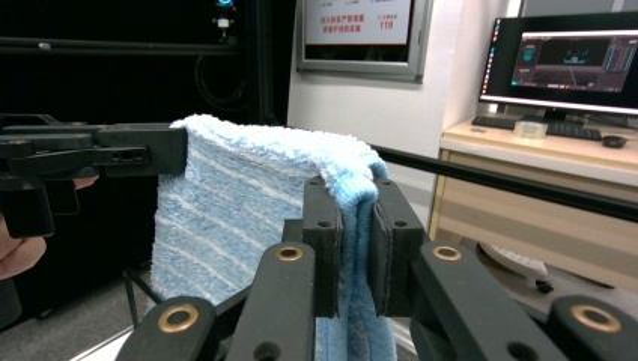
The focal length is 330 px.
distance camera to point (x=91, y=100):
41.4 inches
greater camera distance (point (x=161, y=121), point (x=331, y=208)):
point (x=161, y=121)
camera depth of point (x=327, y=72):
58.2 inches
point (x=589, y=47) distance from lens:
48.1 inches
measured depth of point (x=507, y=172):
44.9 inches
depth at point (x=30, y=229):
6.2 inches
